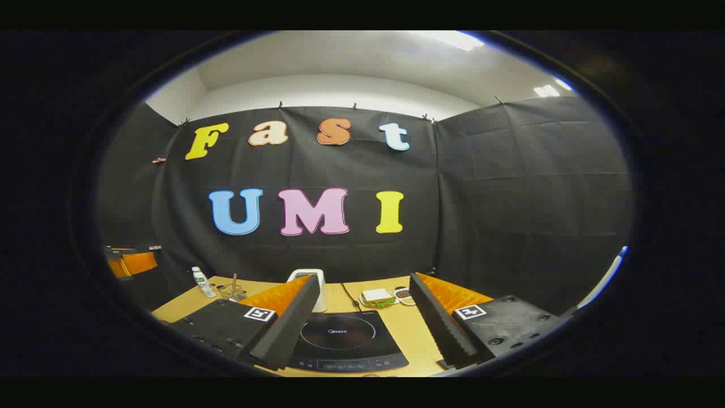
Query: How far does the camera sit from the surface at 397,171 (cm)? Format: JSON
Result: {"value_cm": 101.2}
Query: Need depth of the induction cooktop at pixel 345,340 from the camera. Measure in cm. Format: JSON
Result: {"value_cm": 34.7}
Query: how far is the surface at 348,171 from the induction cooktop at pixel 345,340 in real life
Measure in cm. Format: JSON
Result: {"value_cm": 89.5}
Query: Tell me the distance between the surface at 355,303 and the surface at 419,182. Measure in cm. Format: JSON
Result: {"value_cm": 88.2}
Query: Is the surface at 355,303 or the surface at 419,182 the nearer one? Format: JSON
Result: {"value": "surface at 355,303"}
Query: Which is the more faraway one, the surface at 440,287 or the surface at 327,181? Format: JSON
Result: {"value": "surface at 327,181"}
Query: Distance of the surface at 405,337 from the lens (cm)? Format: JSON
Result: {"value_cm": 36.9}
